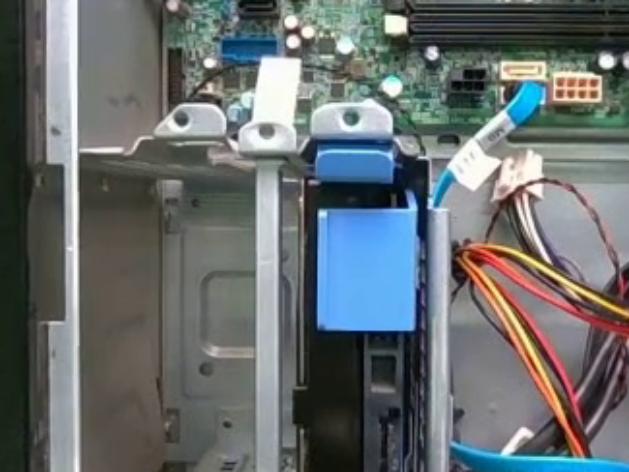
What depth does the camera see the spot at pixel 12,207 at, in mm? 151 mm
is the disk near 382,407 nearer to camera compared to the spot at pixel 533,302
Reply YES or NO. YES
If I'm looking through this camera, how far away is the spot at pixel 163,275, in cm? 32.0 cm
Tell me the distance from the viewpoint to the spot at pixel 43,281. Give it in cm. 15.6 cm
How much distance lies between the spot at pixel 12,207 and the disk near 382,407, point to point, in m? 0.087 m
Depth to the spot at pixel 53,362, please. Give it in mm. 158 mm
